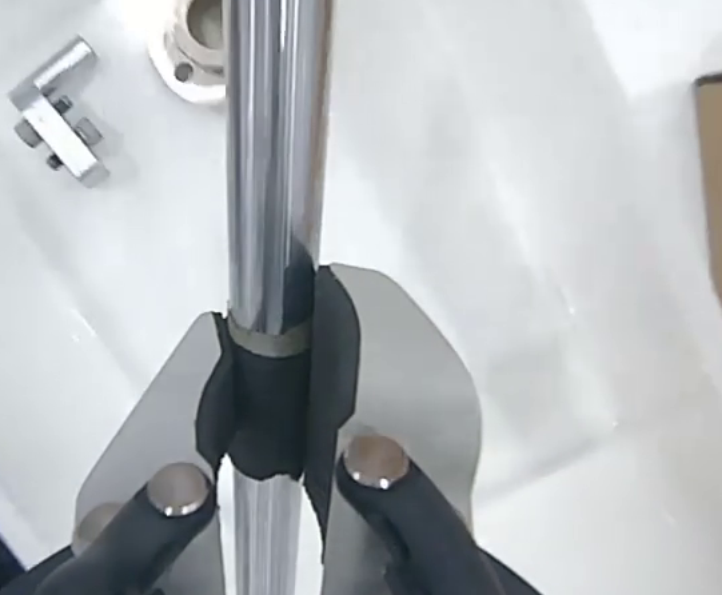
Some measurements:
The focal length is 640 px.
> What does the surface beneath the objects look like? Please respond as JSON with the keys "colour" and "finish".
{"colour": "white", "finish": "smooth and slightly glossy"}
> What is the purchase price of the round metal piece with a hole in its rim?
The price of that piece cannot be determined from the photo.
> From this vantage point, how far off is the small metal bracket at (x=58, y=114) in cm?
22.4 centimeters
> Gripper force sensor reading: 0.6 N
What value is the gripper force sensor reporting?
The gripper force sensor is reporting 0.6 N.
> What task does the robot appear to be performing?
Gripping a shiny metal cylinder
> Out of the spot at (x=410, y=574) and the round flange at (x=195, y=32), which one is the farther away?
the round flange at (x=195, y=32)
